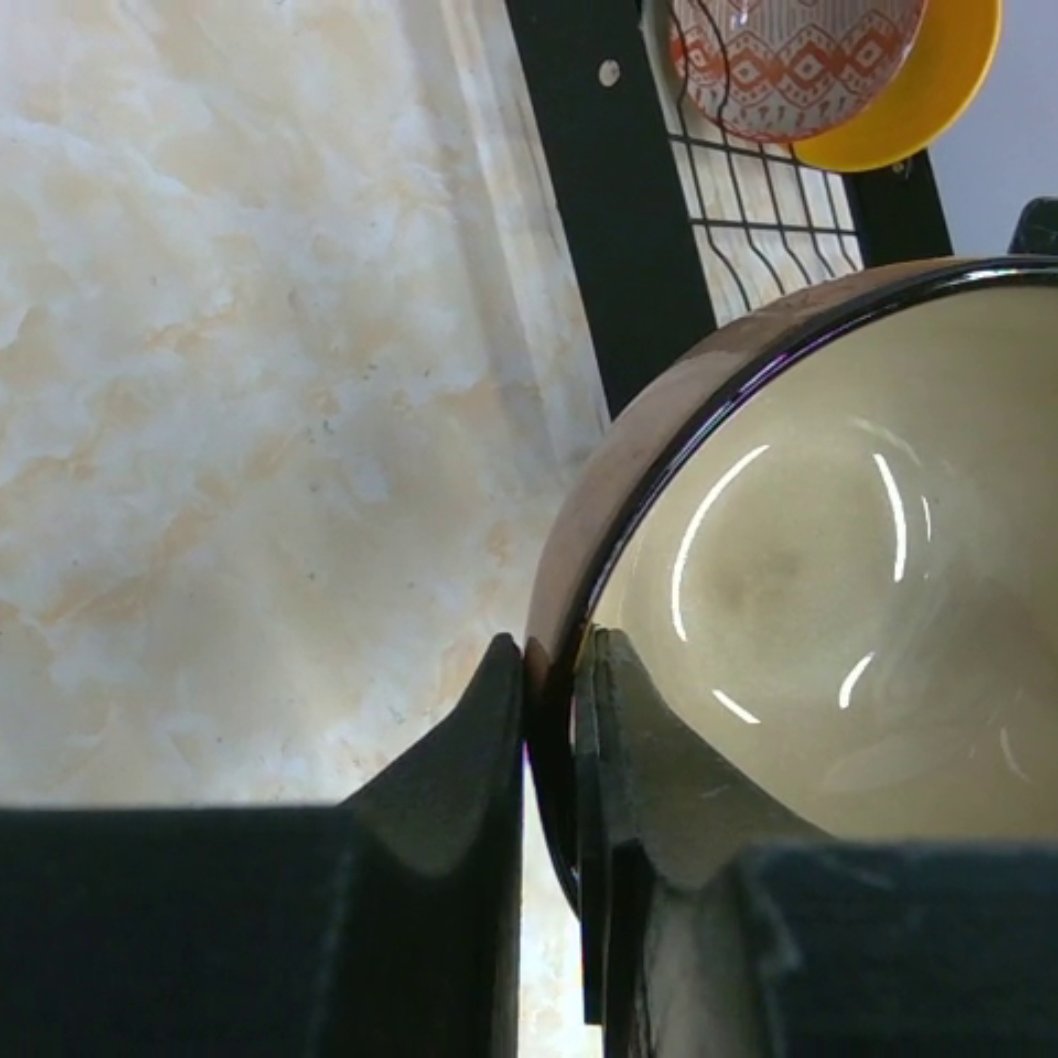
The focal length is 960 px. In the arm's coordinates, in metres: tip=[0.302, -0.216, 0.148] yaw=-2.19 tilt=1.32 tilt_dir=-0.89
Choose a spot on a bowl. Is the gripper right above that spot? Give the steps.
Bowl: pixel (787, 65)
Spot straight below the gripper: (183, 727)
Error right in the picture ≈ 0.236 m
Error up in the picture ≈ 0.341 m
Picture right, in the arm's axes = (cos(yaw), sin(yaw)) = (cos(-2.19), sin(-2.19)) = (-0.580, -0.814)
Picture up, in the arm's axes = (-sin(yaw), cos(yaw)) = (0.814, -0.580)
Move = error right × picture right + error up × picture up = 0.236 × (-0.580, -0.814) + 0.341 × (0.814, -0.580) = (0.141, -0.390) m
Target = tip + move = (0.302, -0.216) + (0.141, -0.390) = (0.443, -0.606) m
Distance to move = √(0.141² + (-0.390)²) = 0.415 m
Lined up (within 0.02 m)? 0.415 ≥ 0.02, so no
